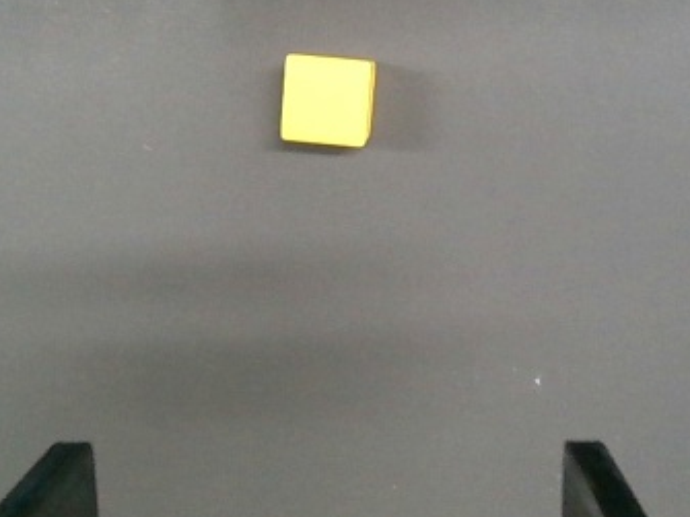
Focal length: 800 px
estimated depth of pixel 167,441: 57.5 cm
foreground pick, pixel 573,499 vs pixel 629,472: pixel 573,499
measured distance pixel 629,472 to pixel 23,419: 42.4 cm
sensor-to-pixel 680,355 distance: 52.7 cm
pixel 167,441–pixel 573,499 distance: 46.9 cm
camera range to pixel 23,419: 58.1 cm
